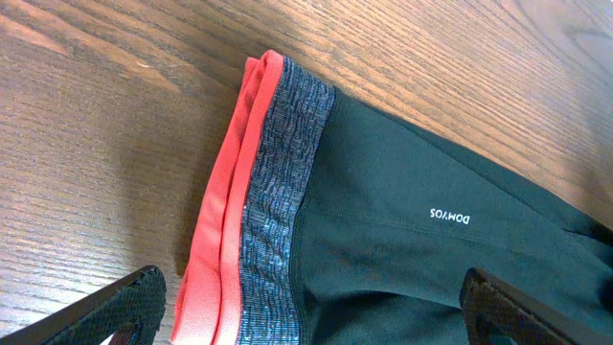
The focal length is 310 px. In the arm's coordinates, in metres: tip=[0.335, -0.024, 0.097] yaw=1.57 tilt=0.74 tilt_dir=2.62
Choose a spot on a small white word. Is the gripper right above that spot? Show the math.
Small white word: pixel (437, 214)
Going straight down, the gripper lands at: (246, 258)
Error right in the picture ~ 0.157 m
Error up in the picture ~ 0.027 m
Picture right, in the arm's axes = (cos(yaw), sin(yaw)) = (cos(1.57), sin(1.57)) = (0.001, 1.000)
Picture up, in the arm's axes = (-sin(yaw), cos(yaw)) = (-1.000, 0.001)
Move = error right * picture right + error up * picture up = 0.157 * (0.001, 1.000) + 0.027 * (-1.000, 0.001) = (-0.027, 0.157) m
Goal = tip + move = (0.335, -0.024) + (-0.027, 0.157) = (0.308, 0.133) m
Distance to move = sqrt((-0.027)**2 + 0.157**2) = 0.159 m
Lined up (within 0.02 m)? 0.159 >= 0.02, so no
